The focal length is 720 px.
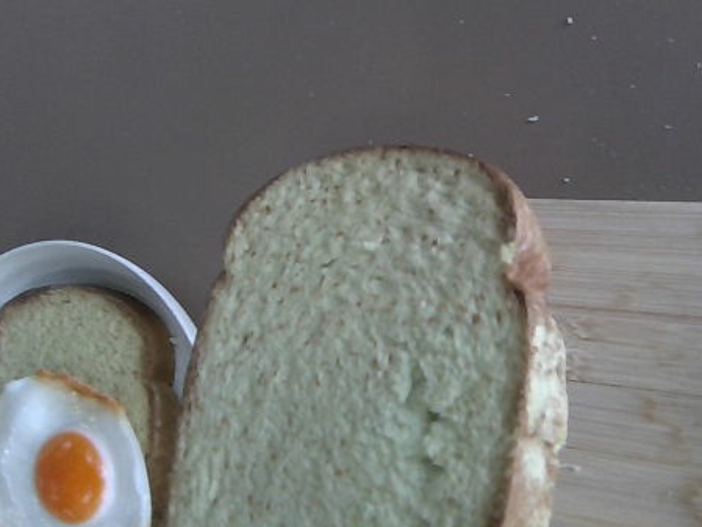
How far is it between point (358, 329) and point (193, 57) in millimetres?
237

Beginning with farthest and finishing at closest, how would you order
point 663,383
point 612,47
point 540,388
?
point 612,47
point 663,383
point 540,388

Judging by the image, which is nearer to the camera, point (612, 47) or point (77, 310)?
point (612, 47)

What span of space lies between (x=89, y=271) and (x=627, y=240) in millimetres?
245

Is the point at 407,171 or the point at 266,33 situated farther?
the point at 266,33

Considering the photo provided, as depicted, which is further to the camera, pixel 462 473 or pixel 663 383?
pixel 663 383

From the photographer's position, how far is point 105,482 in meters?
0.332

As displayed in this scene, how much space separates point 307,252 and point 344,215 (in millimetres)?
13

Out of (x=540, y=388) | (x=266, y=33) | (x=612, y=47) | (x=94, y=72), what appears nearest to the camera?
(x=540, y=388)

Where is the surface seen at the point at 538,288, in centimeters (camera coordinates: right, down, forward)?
(4.0, 0.5, 15.2)

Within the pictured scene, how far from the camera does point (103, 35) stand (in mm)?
384

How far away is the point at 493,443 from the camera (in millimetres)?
146

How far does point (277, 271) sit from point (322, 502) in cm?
5.6

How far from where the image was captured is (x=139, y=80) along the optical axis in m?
0.371

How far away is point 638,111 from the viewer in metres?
0.261

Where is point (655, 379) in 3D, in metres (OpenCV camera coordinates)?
(0.099, 0.038, 0.232)

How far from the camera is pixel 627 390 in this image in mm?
234

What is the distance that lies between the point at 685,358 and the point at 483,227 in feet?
0.381

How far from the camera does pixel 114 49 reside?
14.95 inches

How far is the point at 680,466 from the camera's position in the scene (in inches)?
8.93

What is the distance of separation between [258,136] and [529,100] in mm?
127

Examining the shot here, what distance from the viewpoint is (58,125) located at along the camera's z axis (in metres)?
0.394

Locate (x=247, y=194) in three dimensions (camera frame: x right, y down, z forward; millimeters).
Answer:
(-47, -32, 337)
